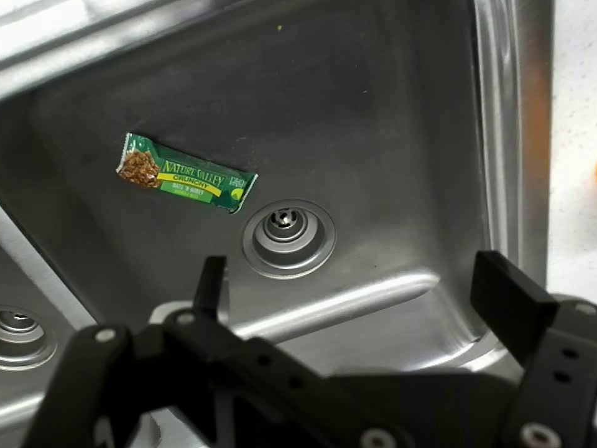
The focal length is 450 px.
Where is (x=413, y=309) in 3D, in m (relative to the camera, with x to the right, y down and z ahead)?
(0.142, 0.107, 0.580)

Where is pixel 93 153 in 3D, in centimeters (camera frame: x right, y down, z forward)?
(-20.3, -7.0, 43.5)

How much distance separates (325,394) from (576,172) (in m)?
0.39

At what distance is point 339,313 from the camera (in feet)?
1.98

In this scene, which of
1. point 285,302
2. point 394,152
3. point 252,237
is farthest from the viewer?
point 285,302

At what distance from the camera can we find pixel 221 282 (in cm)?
13.5

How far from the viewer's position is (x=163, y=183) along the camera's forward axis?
17.58 inches

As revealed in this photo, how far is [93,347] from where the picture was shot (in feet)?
0.33

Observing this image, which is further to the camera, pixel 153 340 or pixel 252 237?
pixel 252 237

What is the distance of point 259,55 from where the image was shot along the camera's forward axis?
41.5 centimetres

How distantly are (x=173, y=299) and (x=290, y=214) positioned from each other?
0.18m

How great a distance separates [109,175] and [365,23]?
0.947 ft

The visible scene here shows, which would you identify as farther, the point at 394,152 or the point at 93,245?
the point at 394,152

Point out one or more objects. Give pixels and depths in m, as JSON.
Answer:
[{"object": "steel double sink", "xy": [20, 249], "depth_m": 0.341}, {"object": "granola bar wrapper", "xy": [186, 175], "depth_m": 0.445}]

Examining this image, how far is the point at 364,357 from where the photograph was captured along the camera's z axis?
1.931 feet

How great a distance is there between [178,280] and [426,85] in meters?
0.35

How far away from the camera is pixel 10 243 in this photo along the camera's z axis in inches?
13.25

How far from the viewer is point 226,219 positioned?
1.683 feet
